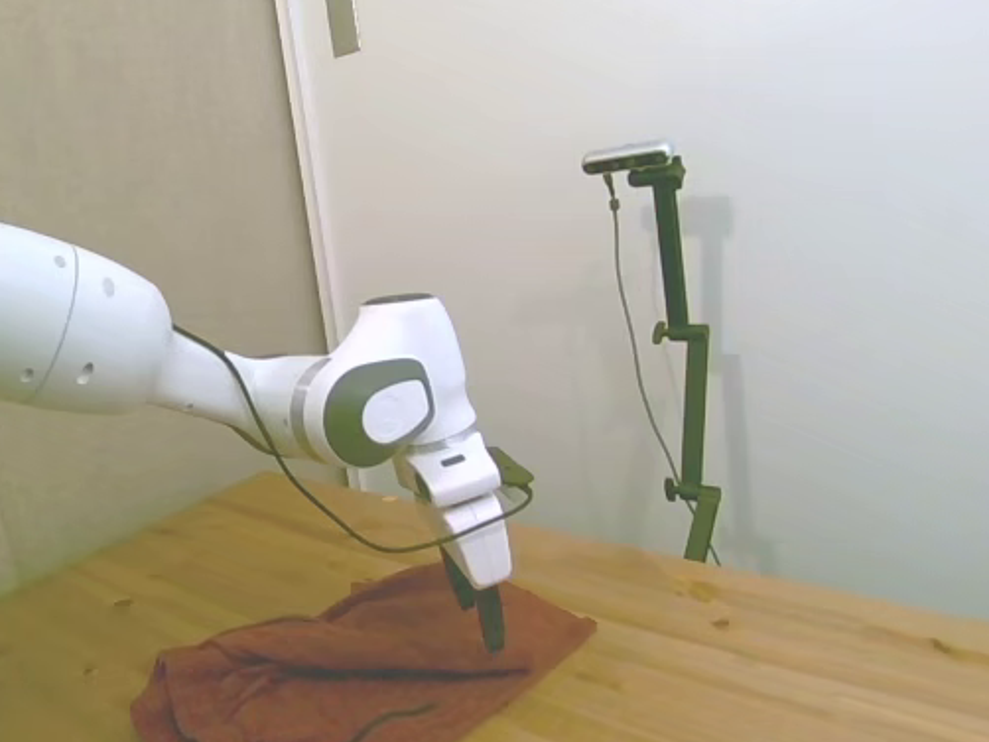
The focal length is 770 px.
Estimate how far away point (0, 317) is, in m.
0.438
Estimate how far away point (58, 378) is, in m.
0.467
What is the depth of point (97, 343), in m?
0.470
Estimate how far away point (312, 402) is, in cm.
62.4
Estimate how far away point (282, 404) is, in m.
0.659
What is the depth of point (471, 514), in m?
0.656
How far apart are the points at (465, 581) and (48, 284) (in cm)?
53.3
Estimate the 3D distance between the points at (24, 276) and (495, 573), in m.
0.435
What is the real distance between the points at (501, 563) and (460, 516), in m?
0.055
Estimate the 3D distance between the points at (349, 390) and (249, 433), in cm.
13.8
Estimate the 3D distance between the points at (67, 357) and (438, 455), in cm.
33.9
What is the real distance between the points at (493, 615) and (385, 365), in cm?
26.9
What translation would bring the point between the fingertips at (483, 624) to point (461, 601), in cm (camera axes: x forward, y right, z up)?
3.5, -1.8, 1.4
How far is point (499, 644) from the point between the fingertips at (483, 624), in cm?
4.8
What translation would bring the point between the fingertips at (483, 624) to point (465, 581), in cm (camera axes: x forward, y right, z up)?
3.1, -1.5, 3.6
